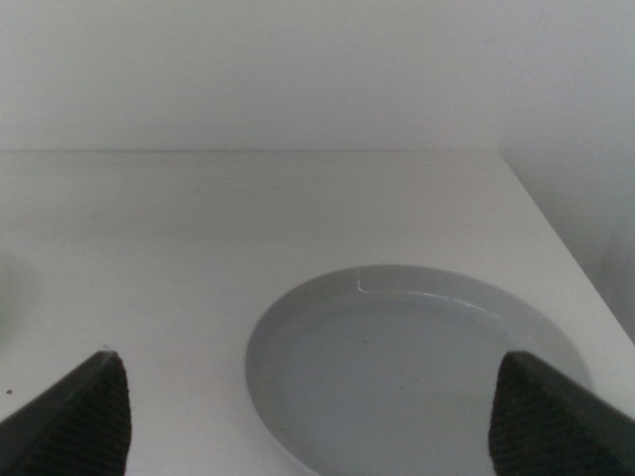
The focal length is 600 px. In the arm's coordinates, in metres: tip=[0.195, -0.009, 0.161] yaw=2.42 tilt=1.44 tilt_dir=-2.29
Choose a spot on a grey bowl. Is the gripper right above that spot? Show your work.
Grey bowl: at (418, 364)
Spot straight below the gripper: below the picture
Offset right in the picture ≈ 0.074 m
Offset up in the picture ≈ 0.189 m
Picture right, in the arm's axes = (cos(yaw), sin(yaw)) = (cos(2.42), sin(2.42)) = (-0.751, 0.661)
Picture up, in the arm's axes = (-sin(yaw), cos(yaw)) = (-0.661, -0.751)
Move = offset right × picture right + offset up × picture up = 0.074 × (-0.751, 0.661) + 0.189 × (-0.661, -0.751) = (-0.181, -0.093) m
Goal = tip + move = (0.195, -0.009) + (-0.181, -0.093) = (0.014, -0.102) m
Length of the move = √((-0.181)² + (-0.093)²) = 0.203 m
Lined up (within 0.02 m)? 0.203 ≥ 0.02, so no
